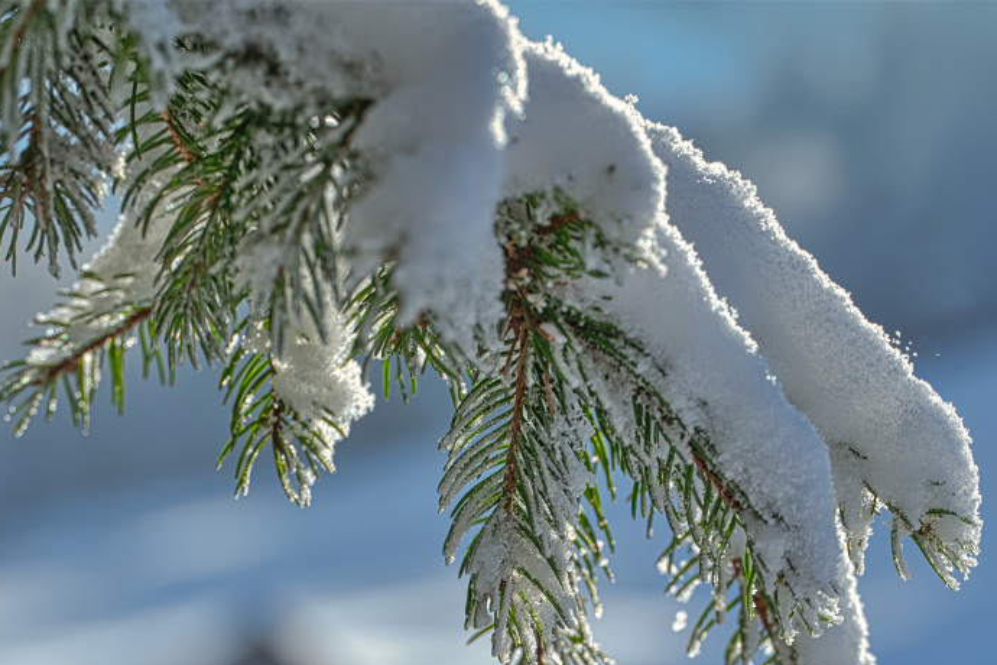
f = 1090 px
The clump of snow at 831,363 lies at roughly twenty-three centimetres from the camera.
Point 656,386 is at a depth of twenty centimetres.
Relative to the camera, point 796,291 sits at a depth of twenty-four centimetres.
The clump of snow at 831,363 and point 150,185 sit about fifteen centimetres from each other.
The range from the camera to point 150,185 is twenty-one centimetres.
